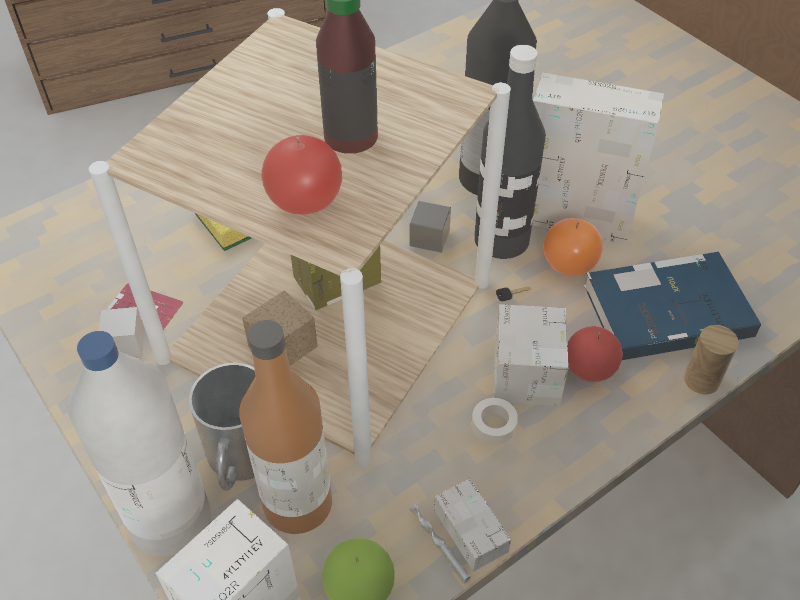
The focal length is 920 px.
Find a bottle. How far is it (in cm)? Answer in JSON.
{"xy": [138, 446], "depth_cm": 80.2}
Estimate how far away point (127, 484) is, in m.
0.843
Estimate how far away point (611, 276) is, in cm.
117.8
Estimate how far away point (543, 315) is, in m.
1.068
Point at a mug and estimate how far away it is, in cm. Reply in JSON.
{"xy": [222, 410], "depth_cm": 104.6}
